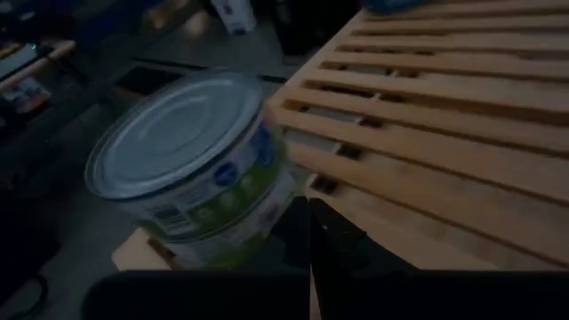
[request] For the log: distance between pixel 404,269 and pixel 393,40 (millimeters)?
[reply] 224 millimeters
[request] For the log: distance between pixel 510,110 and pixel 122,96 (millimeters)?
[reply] 2852 millimeters
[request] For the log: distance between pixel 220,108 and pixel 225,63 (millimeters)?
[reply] 2610 millimeters
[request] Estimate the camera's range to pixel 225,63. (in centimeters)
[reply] 252.6 centimeters
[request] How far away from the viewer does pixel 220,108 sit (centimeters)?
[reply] 11.2 centimeters
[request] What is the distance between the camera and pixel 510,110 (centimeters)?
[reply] 15.1 centimeters
